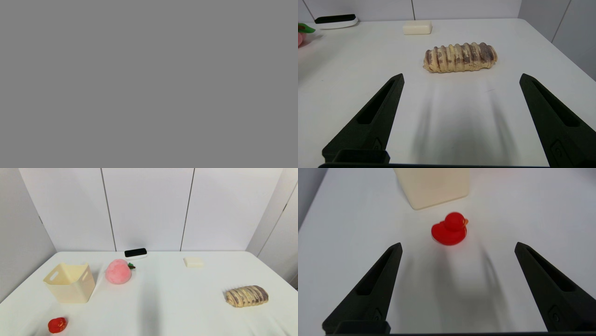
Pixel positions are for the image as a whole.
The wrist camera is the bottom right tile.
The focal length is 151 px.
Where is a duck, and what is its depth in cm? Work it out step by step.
Location: (450, 229)
Edge pixels: (436, 241), (466, 218)
Span in the image = sqrt((466 - 436)^2 + (241 - 218)^2) = 38 px
True span: about 5.3 cm
Distance from the camera = focal length * true span / span in the image = 151 * 5.3 / 38 = 21.1 cm
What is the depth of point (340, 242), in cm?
27.3
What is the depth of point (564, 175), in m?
0.265
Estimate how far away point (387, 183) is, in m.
0.353
